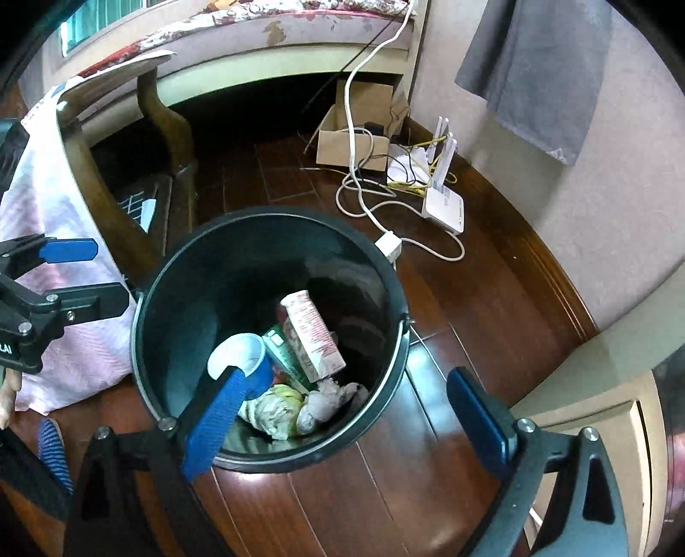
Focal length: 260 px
How far do you reckon the point at (297, 347) is from the router at (445, 205) in mm?
Answer:
505 mm.
Roughly how far is the point at (361, 432) from the dark round trash bin at (141, 342) in the actual scene in mm?
Answer:
197 mm.
Give the depth of the router at (445, 205) relative to the camera. Answer in mm.
Answer:
595 mm.
Find the depth of the blue paper cup at (240, 355). Answer in mm.
Answer:
337 mm.
Give the depth of the dark round trash bin at (141, 342) relative to the camera. Answer in mm.
Answer:
177 mm.
For this image, is the point at (452, 446) less than 200 mm away from the camera? Answer yes or no.
Answer:
No.
Estimate, in the real 3D scene, the distance from the blue paper cup at (240, 355) to the point at (510, 196). Answer in mm.
Answer:
723 mm.
What depth does the camera see the point at (194, 122) at in mm?
Answer:
653 mm.
